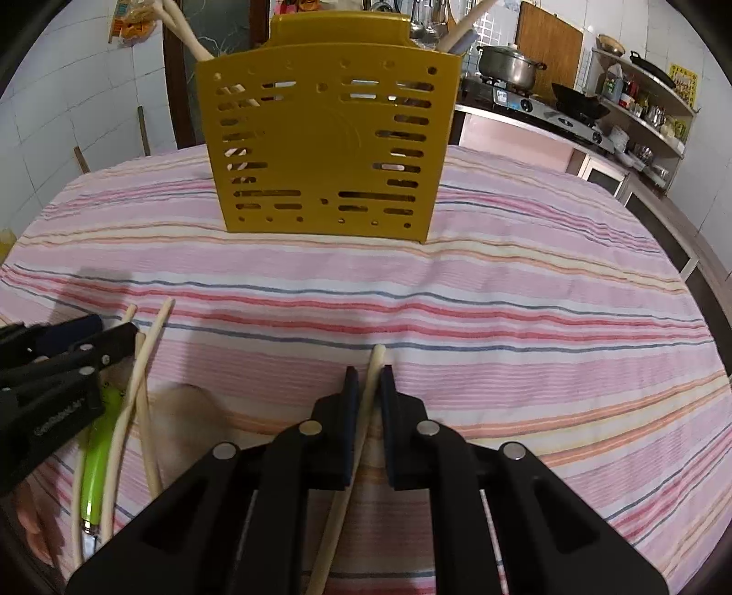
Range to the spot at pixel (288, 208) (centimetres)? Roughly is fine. 18
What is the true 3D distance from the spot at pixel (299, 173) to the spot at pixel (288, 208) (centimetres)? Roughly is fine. 3
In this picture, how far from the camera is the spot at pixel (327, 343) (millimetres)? 135
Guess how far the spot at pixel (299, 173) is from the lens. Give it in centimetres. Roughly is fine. 16
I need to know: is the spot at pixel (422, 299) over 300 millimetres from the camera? no
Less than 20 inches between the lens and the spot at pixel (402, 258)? yes
